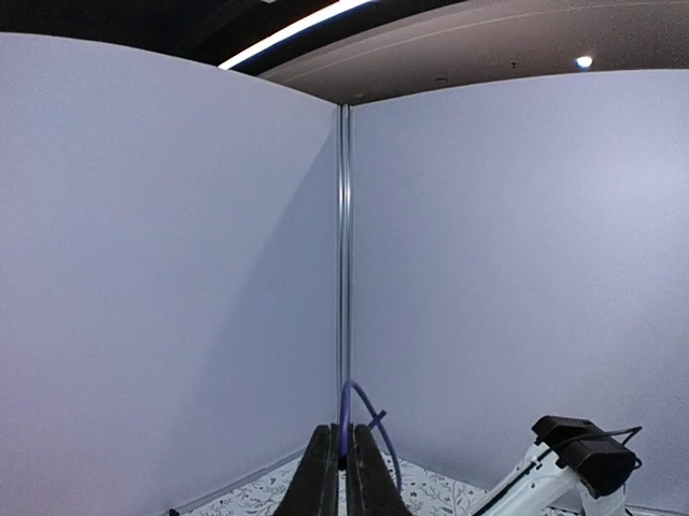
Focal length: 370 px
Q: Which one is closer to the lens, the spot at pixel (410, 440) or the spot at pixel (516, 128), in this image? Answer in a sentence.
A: The spot at pixel (516, 128) is the nearer one.
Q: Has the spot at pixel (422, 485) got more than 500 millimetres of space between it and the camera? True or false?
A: true
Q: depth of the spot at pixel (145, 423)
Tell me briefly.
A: Somewhere near 592 millimetres.
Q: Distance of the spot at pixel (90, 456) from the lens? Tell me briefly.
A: Close to 498 millimetres.
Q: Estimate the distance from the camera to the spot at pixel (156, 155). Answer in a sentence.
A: It's about 597 millimetres away.
